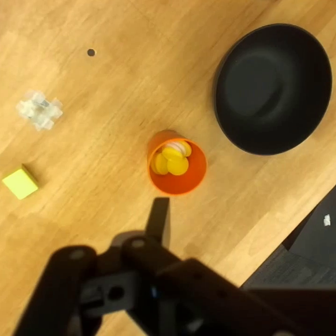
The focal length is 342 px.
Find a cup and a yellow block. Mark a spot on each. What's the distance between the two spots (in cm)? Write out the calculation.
Cup: at (194, 178), depth ≈ 45.6 cm
Yellow block: at (20, 183), depth ≈ 44.3 cm
Offset across the image ≈ 22.5 cm
Depth offset = 45.6 − 44.3 = 1.3 cm
Distance = √(offset across the image² + depth offset²) = √(22.5² + 1.3²) = 22.5 cm
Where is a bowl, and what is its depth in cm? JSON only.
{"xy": [270, 89], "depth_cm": 51.2}
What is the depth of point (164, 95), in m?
0.477
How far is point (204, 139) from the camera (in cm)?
51.5
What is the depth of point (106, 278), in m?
0.110
